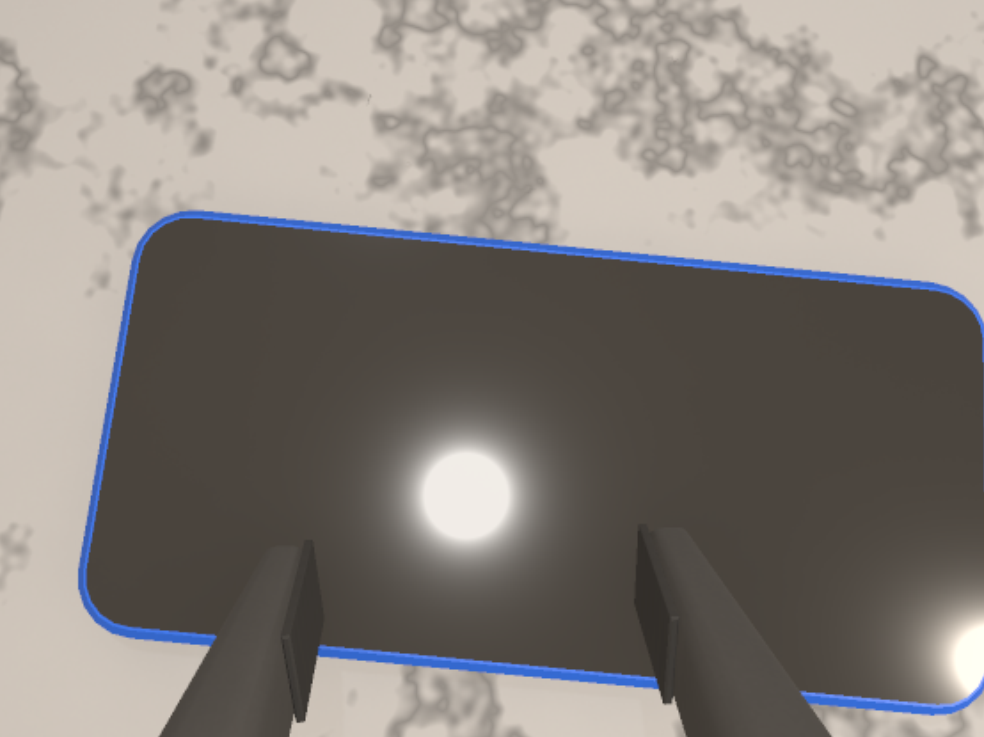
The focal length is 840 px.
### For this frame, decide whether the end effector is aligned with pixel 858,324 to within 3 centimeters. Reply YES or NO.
NO

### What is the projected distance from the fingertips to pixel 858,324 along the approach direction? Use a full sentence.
The forward distance from the fingertips along the gripper's axis to pixel 858,324 is 3 centimeters.

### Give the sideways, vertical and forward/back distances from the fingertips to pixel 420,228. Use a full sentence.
Reaching pixel 420,228 means the fingers travel 1 centimeter left, 4 centimeters up and 5 centimeters forward.

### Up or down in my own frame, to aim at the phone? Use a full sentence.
Pointing the TCP at the phone means moving it in the image up.

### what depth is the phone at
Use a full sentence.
Measured from the camera, the phone is 14 centimeters away.

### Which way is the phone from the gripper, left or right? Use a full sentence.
To bring the tool in line with the phone, nudge it right.

